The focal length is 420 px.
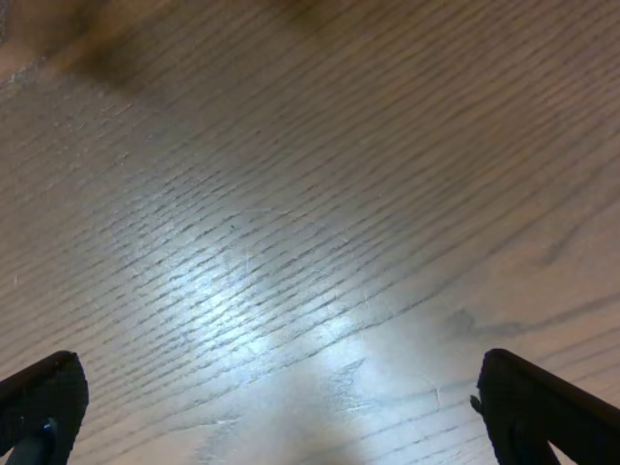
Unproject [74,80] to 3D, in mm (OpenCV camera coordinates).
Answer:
(-84, -54, 142)

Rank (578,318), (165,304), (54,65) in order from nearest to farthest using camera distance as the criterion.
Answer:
(54,65), (165,304), (578,318)

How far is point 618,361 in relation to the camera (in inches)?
9.80

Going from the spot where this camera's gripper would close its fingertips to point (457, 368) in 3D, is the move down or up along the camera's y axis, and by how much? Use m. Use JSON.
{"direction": "down", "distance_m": 0.038}

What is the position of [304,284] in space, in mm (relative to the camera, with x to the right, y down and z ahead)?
(-3, 24, 192)

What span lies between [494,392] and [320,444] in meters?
0.170

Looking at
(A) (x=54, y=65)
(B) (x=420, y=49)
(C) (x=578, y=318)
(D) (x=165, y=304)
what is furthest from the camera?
(C) (x=578, y=318)

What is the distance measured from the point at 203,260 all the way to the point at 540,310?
171 mm

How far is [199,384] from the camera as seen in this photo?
204mm

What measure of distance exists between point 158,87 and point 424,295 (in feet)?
0.490

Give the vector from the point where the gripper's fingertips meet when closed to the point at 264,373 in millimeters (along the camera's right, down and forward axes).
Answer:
(-15, 36, 114)

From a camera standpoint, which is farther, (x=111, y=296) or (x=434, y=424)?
(x=434, y=424)

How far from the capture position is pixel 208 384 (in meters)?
0.205

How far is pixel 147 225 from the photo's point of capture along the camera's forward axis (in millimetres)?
168

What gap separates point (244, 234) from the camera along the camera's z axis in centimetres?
17.7

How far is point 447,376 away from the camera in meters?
0.231

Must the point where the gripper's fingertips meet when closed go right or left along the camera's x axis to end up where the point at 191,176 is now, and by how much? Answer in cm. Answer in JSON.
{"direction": "left", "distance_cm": 3.9}

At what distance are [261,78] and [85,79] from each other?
2.48 inches

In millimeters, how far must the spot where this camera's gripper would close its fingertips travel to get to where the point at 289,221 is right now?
92

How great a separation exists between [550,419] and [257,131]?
127mm

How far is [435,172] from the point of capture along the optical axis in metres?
0.182

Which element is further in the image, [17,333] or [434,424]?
[434,424]

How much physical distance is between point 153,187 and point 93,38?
0.056 meters

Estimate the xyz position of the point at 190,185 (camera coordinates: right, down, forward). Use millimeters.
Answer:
(-48, -19, 164)

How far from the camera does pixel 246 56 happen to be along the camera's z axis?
15.0cm

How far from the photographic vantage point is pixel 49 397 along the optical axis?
7.9 centimetres
